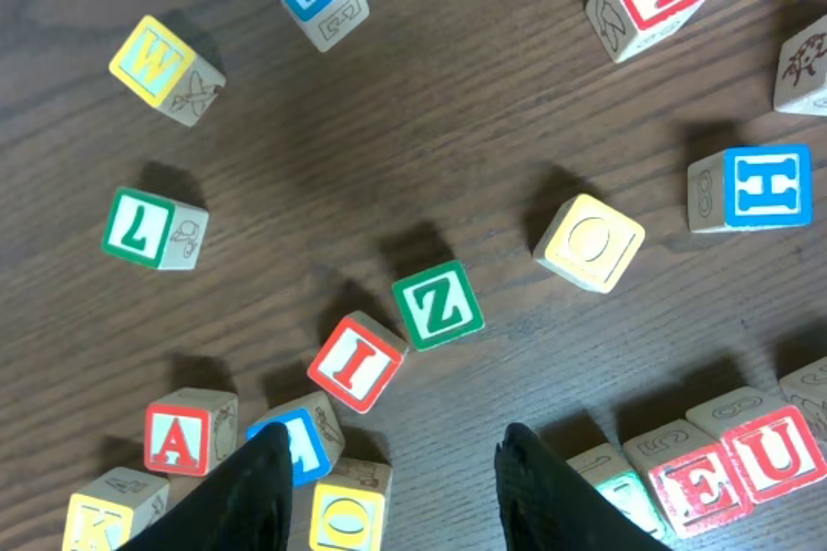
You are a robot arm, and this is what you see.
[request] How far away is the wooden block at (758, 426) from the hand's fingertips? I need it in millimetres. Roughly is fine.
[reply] about 170 mm
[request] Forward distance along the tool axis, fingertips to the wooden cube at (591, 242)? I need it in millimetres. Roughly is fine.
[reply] about 108 mm
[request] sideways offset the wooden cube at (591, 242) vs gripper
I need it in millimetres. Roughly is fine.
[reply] right 79 mm
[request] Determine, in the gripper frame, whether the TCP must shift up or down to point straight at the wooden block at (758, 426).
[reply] down
